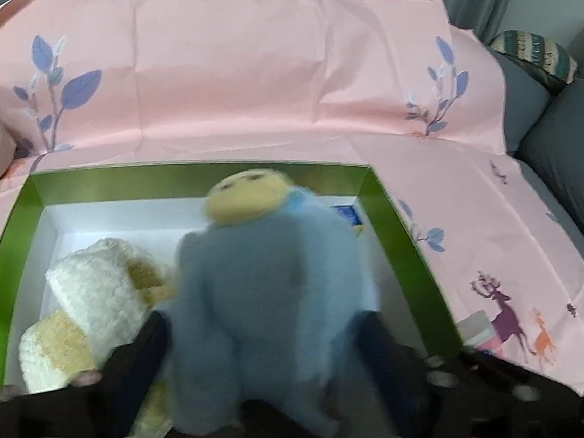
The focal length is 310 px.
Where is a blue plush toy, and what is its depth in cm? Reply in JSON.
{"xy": [268, 301], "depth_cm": 10.3}
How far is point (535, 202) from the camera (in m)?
0.447
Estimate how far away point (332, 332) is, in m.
0.106
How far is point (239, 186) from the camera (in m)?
0.106
